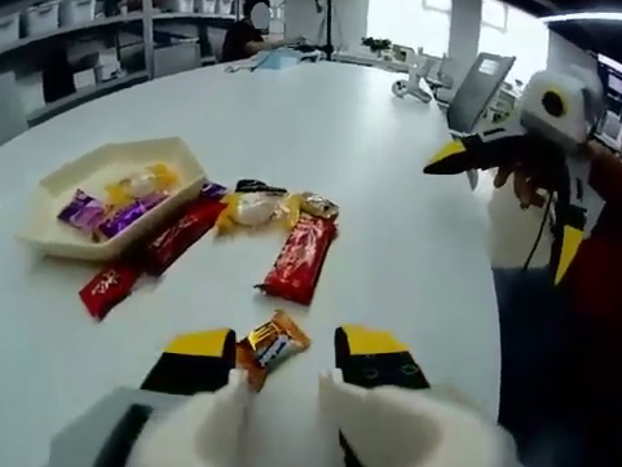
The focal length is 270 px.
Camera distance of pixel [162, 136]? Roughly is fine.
I'd say 38 cm.
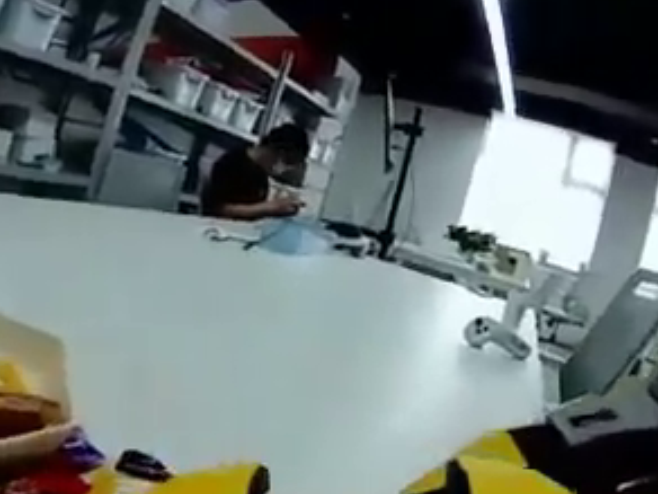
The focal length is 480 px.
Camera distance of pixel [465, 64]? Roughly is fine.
I'd say 468 cm.
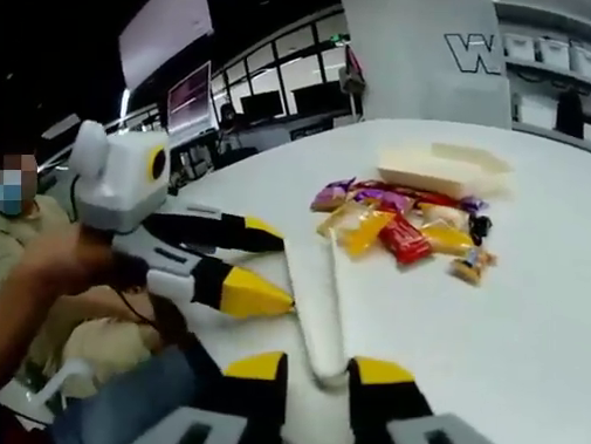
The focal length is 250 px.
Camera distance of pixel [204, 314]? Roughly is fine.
I'd say 18 cm.
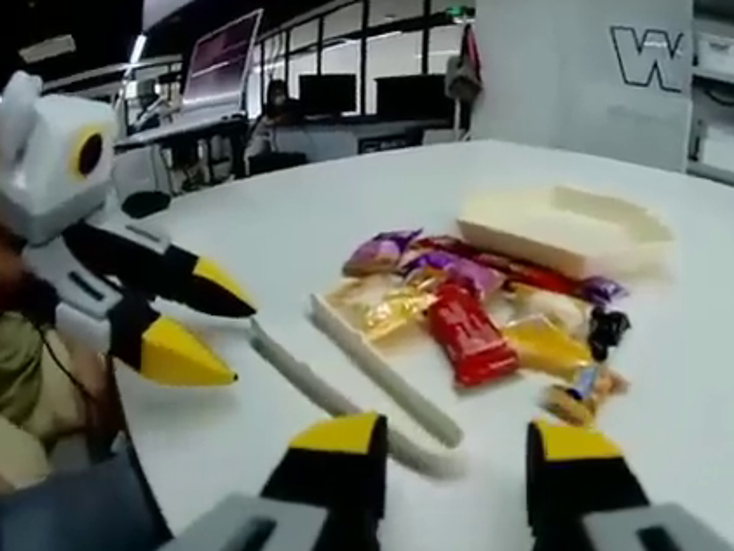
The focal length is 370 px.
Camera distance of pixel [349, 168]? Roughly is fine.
I'd say 73 cm.
